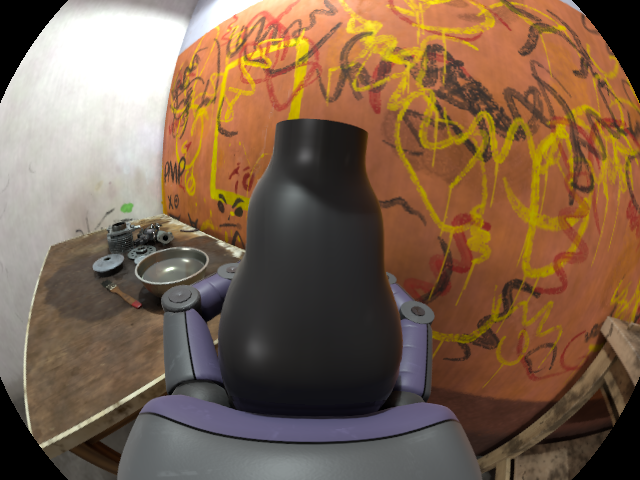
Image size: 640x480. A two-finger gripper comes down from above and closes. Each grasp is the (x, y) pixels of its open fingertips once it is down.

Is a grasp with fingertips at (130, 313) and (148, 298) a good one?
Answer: No

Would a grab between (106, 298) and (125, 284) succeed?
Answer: Yes

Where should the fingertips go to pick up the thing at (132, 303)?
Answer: [[112, 301], [128, 288]]

